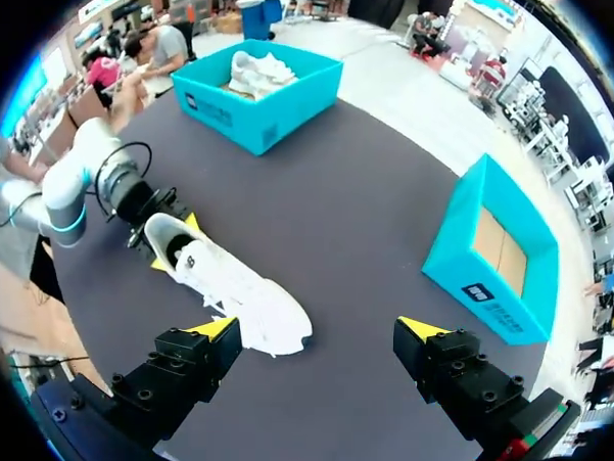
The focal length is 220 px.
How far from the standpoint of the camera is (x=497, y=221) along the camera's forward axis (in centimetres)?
42.9

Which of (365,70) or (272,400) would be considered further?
(365,70)

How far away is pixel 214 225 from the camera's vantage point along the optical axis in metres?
0.378

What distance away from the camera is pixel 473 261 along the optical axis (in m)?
0.248

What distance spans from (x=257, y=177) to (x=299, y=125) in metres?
0.182

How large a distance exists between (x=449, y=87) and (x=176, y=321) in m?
4.446

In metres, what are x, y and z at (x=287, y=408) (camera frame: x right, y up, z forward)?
(-0.037, -0.288, 0.262)

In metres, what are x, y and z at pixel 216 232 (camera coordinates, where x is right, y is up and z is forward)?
(-0.168, -0.002, 0.372)

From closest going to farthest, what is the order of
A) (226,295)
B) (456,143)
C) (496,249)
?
(226,295) → (496,249) → (456,143)

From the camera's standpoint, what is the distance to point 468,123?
83.94 inches

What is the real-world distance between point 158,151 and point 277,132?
1.082 ft

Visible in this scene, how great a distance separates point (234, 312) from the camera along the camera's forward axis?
0.250 m

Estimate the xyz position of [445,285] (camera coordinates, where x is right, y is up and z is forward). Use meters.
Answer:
(0.264, -0.103, 0.339)

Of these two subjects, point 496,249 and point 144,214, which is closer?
point 144,214

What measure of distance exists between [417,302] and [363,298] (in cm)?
10.9

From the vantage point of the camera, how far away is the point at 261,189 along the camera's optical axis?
413mm

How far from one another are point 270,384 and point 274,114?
487mm

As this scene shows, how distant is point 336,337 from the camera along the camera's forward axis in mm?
315

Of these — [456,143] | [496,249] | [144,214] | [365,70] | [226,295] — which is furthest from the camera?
[365,70]

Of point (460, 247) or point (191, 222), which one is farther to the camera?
point (191, 222)

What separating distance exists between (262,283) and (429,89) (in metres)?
3.590

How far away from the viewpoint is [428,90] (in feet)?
7.645

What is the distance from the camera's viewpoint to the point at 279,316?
0.259 metres
